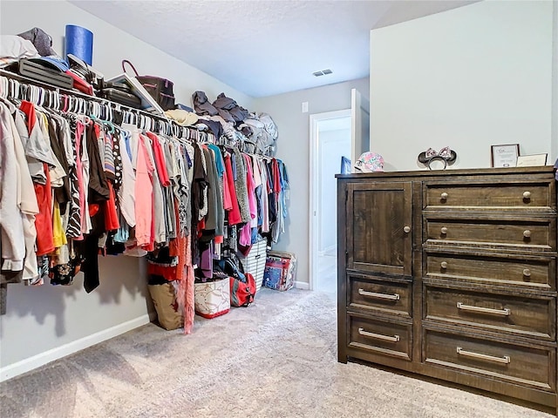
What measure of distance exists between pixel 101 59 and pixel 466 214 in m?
2.69

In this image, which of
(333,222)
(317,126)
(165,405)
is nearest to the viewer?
(165,405)

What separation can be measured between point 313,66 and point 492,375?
2.86 meters

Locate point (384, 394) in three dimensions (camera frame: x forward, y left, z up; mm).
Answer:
(1779, -576, -1016)

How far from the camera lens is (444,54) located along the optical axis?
2.29 meters

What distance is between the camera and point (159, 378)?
1931mm

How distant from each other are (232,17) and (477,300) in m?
2.45

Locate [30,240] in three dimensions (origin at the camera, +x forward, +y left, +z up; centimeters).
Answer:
(142, 108, -14)

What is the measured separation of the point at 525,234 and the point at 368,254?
812 millimetres

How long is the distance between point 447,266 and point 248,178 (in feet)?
6.15

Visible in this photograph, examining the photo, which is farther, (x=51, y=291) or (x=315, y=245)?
(x=315, y=245)

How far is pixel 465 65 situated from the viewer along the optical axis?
2227 mm

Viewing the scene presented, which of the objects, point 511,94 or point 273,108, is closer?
point 511,94

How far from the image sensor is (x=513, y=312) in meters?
1.70

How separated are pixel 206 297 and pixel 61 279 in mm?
1277

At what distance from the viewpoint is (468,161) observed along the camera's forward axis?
2.22 metres

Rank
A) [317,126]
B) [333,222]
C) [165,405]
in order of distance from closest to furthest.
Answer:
1. [165,405]
2. [317,126]
3. [333,222]

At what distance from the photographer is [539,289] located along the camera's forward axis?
5.36 feet

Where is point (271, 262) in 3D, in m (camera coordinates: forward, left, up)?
(3.92, 0.09, -0.65)

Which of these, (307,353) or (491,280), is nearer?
(491,280)

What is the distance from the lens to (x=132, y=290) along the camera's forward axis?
8.86 feet

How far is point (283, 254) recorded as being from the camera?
156 inches

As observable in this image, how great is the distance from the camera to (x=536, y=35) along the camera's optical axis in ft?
6.68
